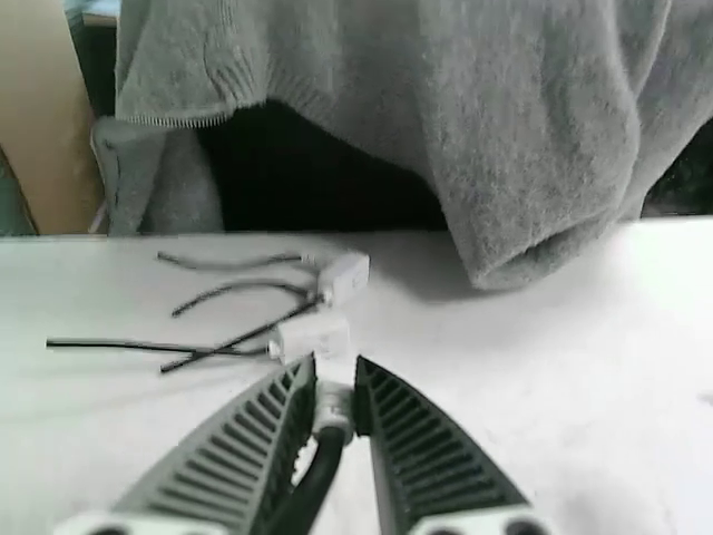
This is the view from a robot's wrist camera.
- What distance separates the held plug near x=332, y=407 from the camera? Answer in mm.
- roughly 121 mm
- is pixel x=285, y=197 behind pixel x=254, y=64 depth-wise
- yes
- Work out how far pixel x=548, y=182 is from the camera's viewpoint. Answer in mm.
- roughly 358 mm
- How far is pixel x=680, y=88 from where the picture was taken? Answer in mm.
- roughly 380 mm
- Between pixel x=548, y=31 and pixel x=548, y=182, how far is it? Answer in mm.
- roughly 99 mm
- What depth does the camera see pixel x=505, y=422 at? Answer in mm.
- roughly 325 mm
